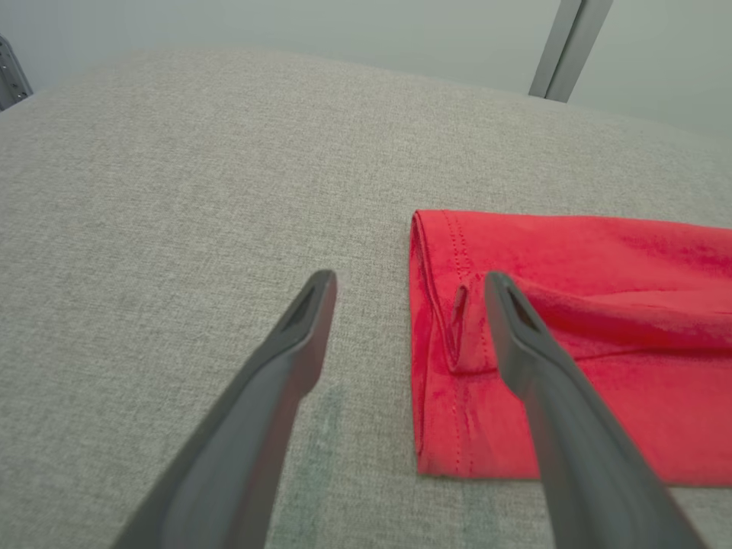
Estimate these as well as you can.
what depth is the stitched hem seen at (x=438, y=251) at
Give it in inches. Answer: Roughly 6.8 inches
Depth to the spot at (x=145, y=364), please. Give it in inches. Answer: Roughly 5.7 inches
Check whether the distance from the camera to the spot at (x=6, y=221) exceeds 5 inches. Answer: Yes
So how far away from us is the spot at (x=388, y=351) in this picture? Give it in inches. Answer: Roughly 6.0 inches
